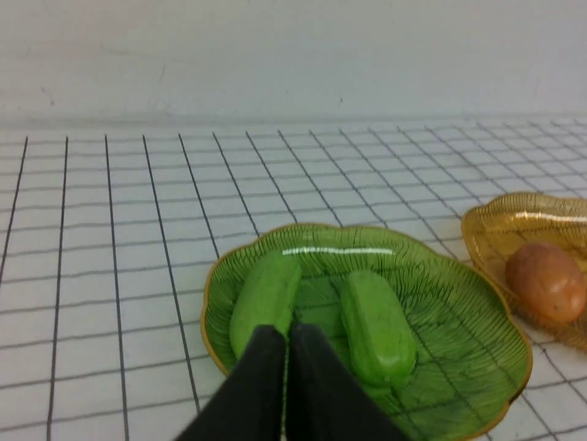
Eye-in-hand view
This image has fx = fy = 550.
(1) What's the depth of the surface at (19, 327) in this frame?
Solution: Approximately 42 centimetres.
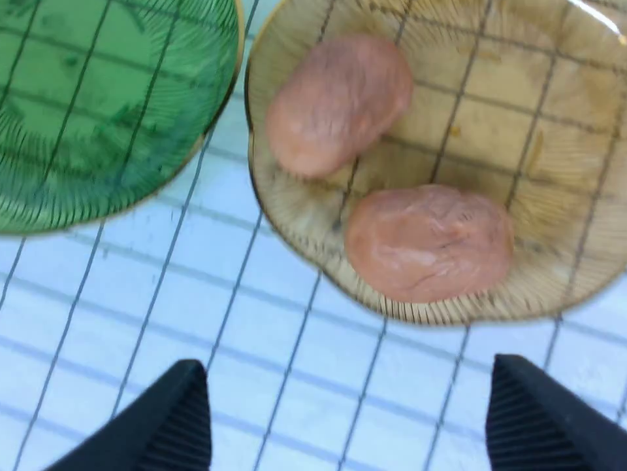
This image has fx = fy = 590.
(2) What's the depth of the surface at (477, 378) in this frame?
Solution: Approximately 36 centimetres.
